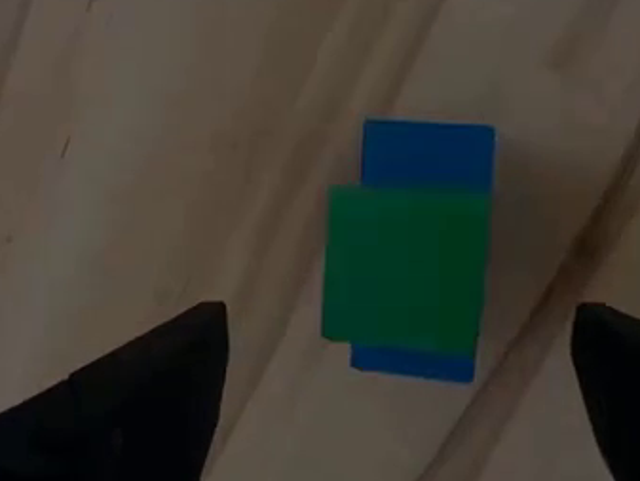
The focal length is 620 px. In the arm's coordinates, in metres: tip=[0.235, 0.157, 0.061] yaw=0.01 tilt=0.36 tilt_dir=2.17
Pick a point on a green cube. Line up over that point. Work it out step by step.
Green cube: at (405, 276)
Where the gripper would land: (414, 325)
Offset right in the image ~ -0.001 m
Offset up in the image ~ 0.010 m
Image right, in the arm's axes = (cos(yaw), sin(yaw)) = (cos(0.01), sin(0.01)) = (1.000, 0.010)
Image up, in the arm's axes = (-sin(yaw), cos(yaw)) = (-0.010, 1.000)
Move = offset right * image right + offset up * image up = -0.001 * (1.000, 0.010) + 0.010 * (-0.010, 1.000) = (-0.001, 0.010) m
Target = tip + move = (0.235, 0.157) + (-0.001, 0.010) = (0.234, 0.167) m
Length of the move = sqrt((-0.001)**2 + 0.010**2) = 0.010 m
Lined up before moving (within 0.02 m)? 0.010 < 0.02, so yes
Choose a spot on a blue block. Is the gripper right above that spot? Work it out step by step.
Blue block: at (416, 154)
Where the gripper would land: (414, 325)
Offset right in the image ~ -0.002 m
Offset up in the image ~ 0.034 m
Image right, in the arm's axes = (cos(yaw), sin(yaw)) = (cos(0.01), sin(0.01)) = (1.000, 0.010)
Image up, in the arm's axes = (-sin(yaw), cos(yaw)) = (-0.010, 1.000)
Move = offset right * image right + offset up * image up = -0.002 * (1.000, 0.010) + 0.034 * (-0.010, 1.000) = (-0.002, 0.034) m
Target = tip + move = (0.235, 0.157) + (-0.002, 0.034) = (0.233, 0.191) m
Length of the move = sqrt((-0.002)**2 + 0.034**2) = 0.034 m
Lined up (within 0.02 m)? 0.034 >= 0.02, so no
